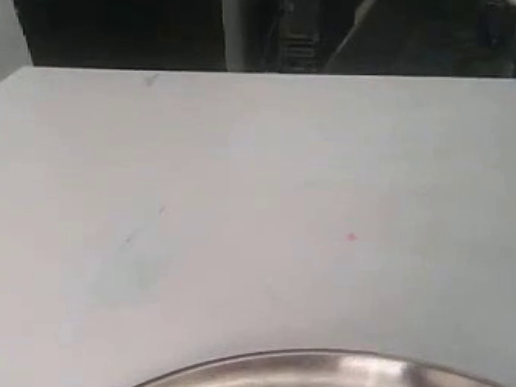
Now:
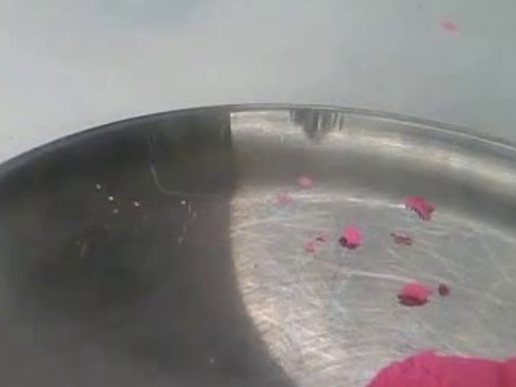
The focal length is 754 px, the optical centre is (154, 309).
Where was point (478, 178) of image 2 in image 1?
[352, 383]
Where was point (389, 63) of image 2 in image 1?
[304, 285]
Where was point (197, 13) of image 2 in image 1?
[160, 281]
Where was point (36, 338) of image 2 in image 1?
out of view
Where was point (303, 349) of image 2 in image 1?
out of view
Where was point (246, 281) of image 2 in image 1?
out of view
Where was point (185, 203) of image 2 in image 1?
out of view
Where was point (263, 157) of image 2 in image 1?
out of view
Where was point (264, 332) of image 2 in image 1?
out of view
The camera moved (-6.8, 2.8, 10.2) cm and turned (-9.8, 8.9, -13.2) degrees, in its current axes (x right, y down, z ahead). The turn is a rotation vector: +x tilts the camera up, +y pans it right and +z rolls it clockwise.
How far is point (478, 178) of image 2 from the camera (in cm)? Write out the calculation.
Same point in image 1: (352, 383)
Lens distortion: small
Corrected for the turn = (352, 383) rotated by (9.8, -8.9, 13.2) degrees = (224, 283)
Shift in x = 224 - 478 = -254 px
Pixels from centre = 224 - 154 = 70 px
Depth = (focal length * move right - pixels from centre * move ahead) / shift = (754 * (-6.8) - 70 * 10.2) / (-254) = (-5127.2 - 714) / (-254) = -5841.2 / (-254) = 23.0 cm
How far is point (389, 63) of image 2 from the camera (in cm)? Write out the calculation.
Same point in image 1: (304, 285)
Lens distortion: small
Corrected for the turn = (304, 285) rotated by (9.8, -8.9, 13.2) degrees = (204, 178)
Shift in x = 204 - 389 = -185 px
Pixels from centre = 204 - 154 = 50 px
Depth = (focal length * move right - pixels from centre * move ahead) / shift = (754 * (-6.8) - 50 * 10.2) / (-185) = (-5127.2 - 510) / (-185) = -5637.2 / (-185) = 30.5 cm
